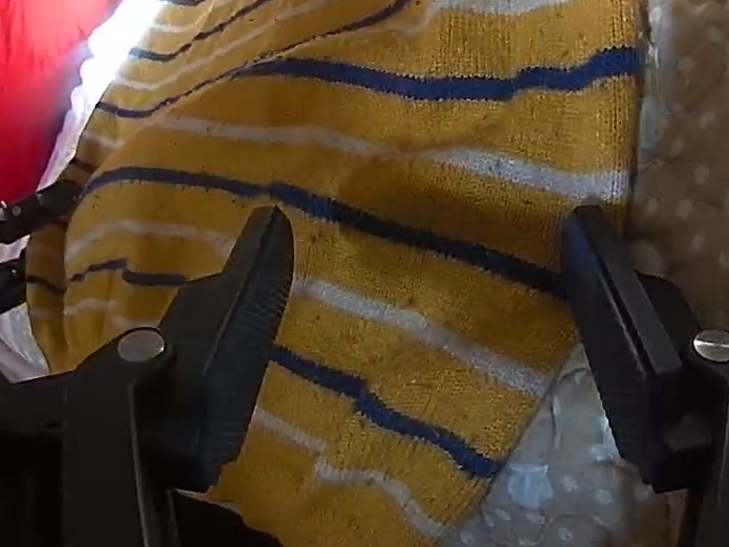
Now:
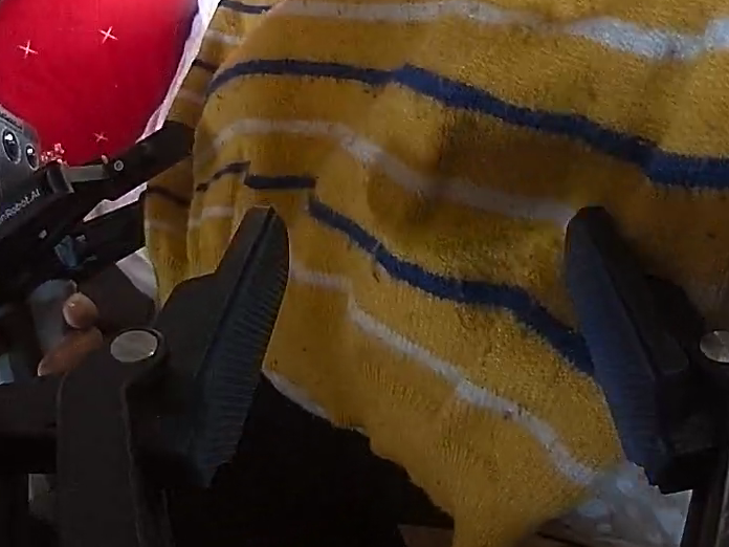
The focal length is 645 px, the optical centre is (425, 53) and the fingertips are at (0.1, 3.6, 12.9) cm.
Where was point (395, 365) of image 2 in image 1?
[264, 441]
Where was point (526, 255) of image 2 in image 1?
[377, 345]
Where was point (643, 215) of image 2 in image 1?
[487, 311]
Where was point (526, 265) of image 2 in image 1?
[377, 354]
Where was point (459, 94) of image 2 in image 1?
[322, 208]
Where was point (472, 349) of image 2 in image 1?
[331, 424]
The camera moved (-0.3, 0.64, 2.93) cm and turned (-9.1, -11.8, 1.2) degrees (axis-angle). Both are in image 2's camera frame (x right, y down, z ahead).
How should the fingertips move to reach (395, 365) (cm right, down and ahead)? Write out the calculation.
In image 1: (264, 441)
Lens distortion: too large to triangulate
Depth ≈ 14.5 cm
Right of the camera ≈ -0.7 cm
Down from the camera ≈ 7.7 cm
From the fingertips = (right, down, depth) - fingertips = (-0.7, 7.7, 14.5) - (0.1, 3.6, 12.9) = (-0.8, 4.1, 1.6) cm
Would closing now pinch that exact spot? no
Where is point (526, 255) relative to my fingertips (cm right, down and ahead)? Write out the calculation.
In image 1: (377, 345)
Lens distortion: too large to triangulate
Depth ≈ 13.0 cm
Right of the camera = (x - centre x) * depth / focal length = (526 - 425) * 13.0 / 645 = 2.0 cm
Down from the camera = (y - centre y) * depth / focal length = (255 - 53) * 13.0 / 645 = 4.1 cm
From the fingertips = (right, down, depth) - fingertips = (2.0, 4.1, 13.0) - (0.1, 3.6, 12.9) = (1.9, 0.5, 0.1) cm
Would closing now pinch that exact spot? maybe
